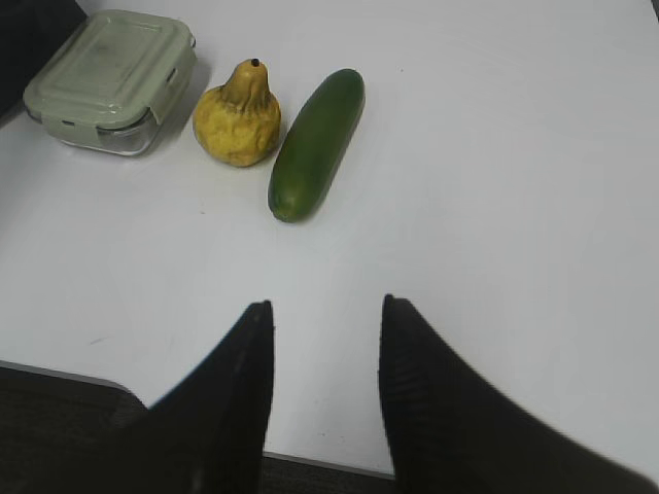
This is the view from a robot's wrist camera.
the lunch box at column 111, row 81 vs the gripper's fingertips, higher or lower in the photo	higher
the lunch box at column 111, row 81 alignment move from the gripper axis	left by 16.4 centimetres, then up by 1.2 centimetres
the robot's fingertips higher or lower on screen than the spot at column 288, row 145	lower
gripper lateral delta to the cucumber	left by 0.3 centimetres
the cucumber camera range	40.6 centimetres
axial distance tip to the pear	29.7 centimetres
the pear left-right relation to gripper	left
